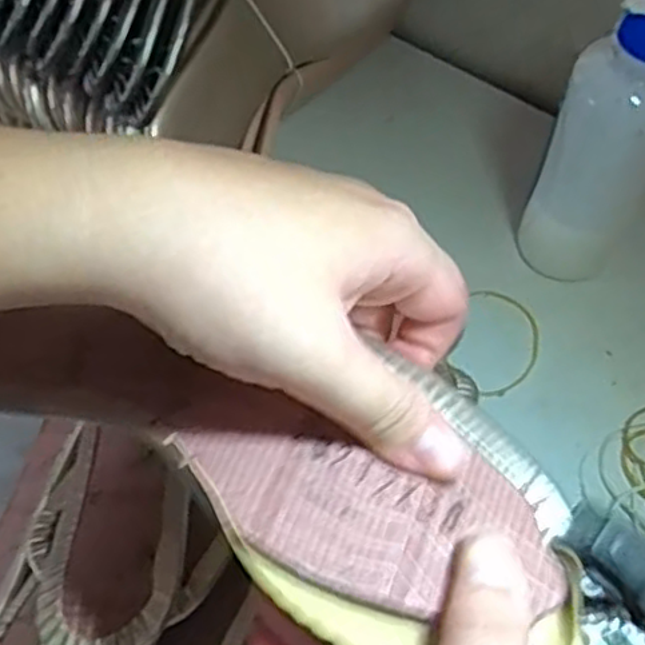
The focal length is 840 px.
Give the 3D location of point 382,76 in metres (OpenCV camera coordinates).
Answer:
(0.041, -0.166, 0.573)

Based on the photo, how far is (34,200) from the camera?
0.200m

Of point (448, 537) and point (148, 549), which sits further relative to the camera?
point (148, 549)

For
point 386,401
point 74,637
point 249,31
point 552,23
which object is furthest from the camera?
point 552,23

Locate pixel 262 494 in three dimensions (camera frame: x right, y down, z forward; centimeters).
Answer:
(-1.7, 4.8, 23.4)

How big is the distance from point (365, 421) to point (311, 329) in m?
0.035

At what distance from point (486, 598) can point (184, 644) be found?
164 millimetres

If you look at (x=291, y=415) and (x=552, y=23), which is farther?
(x=552, y=23)

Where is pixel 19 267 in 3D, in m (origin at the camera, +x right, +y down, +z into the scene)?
(-0.073, -0.013, 0.204)

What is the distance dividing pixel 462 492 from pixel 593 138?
0.743 feet

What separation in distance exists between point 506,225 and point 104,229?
0.360 m

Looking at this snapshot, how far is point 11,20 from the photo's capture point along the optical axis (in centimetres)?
36.2

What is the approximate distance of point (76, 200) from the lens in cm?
20.1

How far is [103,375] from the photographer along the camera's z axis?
0.277 meters

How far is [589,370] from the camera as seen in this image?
465 mm

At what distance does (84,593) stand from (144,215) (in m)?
0.163

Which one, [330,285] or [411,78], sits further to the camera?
[411,78]

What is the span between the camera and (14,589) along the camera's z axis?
37.9cm

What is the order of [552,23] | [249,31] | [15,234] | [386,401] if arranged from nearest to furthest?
[15,234], [386,401], [249,31], [552,23]

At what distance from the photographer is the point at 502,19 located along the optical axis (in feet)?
1.743

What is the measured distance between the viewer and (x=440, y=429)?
0.240m

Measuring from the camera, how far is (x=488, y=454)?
0.822ft

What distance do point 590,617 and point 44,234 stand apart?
0.177 meters
